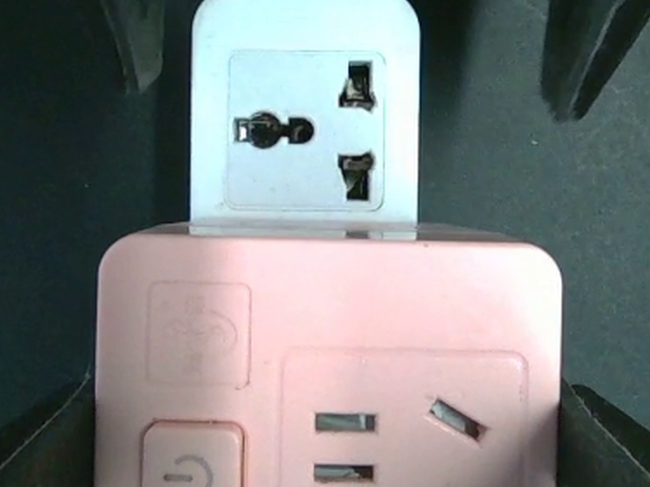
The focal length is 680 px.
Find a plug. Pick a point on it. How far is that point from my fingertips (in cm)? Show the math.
Where the fingertips would meet: pixel (323, 415), depth ≈ 9.6 cm
Plug: pixel (307, 70), depth ≈ 14.3 cm
Ahead = object depth - fingertip depth = 14.3 - 9.6 = 4.7 cm
Right of the fingertips ≈ -0.3 cm
Down from the fingertips ≈ -5.6 cm
Straight-line distance = sqrt(ahead^2 + right^2 + down^2) = sqrt(4.7^2 + (-0.3)^2 + (-5.6)^2) = 7.3 cm
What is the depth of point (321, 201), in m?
0.142
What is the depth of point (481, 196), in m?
0.174
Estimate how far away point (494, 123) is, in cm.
17.3
